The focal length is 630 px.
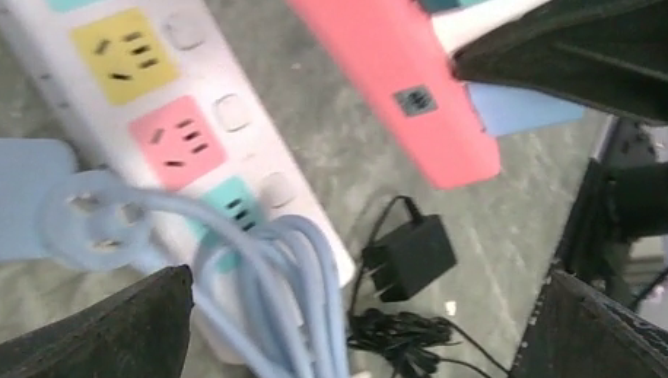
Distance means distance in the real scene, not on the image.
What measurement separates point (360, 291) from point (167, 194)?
14.2 cm

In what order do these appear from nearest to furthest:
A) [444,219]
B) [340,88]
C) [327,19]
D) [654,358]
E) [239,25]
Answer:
1. [654,358]
2. [327,19]
3. [239,25]
4. [340,88]
5. [444,219]

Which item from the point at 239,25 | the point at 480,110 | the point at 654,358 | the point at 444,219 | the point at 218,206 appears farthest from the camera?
the point at 444,219

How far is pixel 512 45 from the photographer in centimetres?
20.9

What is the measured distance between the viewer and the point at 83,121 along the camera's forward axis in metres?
0.266

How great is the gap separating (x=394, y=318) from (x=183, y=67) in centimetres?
17.4

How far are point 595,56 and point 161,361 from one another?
0.163 m

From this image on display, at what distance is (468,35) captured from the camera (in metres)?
0.215

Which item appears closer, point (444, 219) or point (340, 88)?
point (340, 88)

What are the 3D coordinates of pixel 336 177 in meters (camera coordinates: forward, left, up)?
(0.370, -0.002, 0.007)

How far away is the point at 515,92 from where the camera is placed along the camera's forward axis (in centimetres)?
23.3

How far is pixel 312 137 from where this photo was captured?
364 millimetres

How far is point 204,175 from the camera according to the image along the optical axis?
28.8cm

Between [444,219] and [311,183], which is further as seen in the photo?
[444,219]

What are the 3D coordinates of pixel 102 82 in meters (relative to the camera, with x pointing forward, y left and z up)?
(0.268, 0.094, 0.043)

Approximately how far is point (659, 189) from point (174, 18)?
0.397 metres

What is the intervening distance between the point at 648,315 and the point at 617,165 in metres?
0.141

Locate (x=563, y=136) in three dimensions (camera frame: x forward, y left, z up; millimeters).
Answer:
(523, -197, 45)

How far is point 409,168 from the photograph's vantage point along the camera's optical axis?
15.97 inches

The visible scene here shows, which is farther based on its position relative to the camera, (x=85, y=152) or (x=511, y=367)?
(x=511, y=367)

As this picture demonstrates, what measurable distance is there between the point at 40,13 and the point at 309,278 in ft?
0.488

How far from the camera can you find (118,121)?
269 mm

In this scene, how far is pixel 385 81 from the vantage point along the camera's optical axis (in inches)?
8.62
